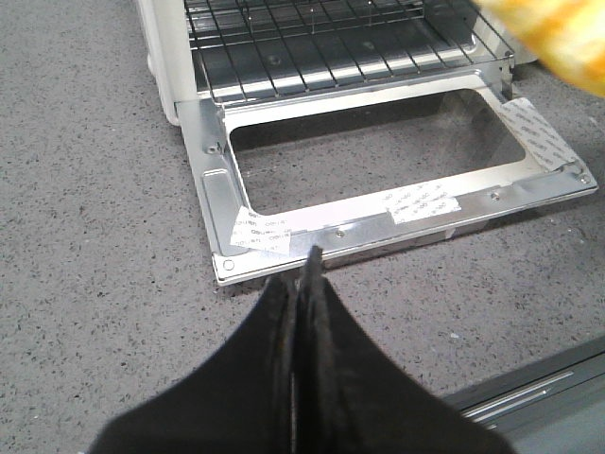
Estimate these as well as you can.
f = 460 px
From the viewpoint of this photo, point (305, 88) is 38 cm away.
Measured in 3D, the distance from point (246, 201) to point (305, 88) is 12 cm.
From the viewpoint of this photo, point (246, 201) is 31 cm away.
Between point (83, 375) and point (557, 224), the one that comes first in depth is point (83, 375).
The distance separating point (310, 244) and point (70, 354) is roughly 16 cm.
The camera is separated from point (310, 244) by 30 cm.
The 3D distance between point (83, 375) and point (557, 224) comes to 35 cm.
